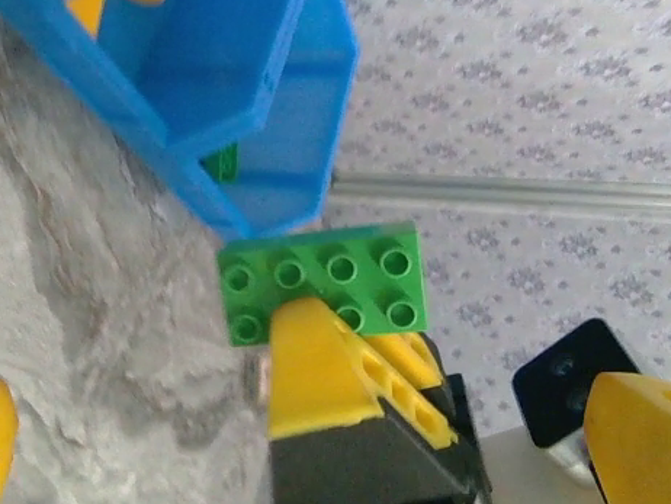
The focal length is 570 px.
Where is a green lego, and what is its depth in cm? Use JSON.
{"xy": [363, 272], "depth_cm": 17.3}
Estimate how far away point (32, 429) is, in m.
0.373
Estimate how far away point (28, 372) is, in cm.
36.7
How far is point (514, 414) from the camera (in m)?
0.710
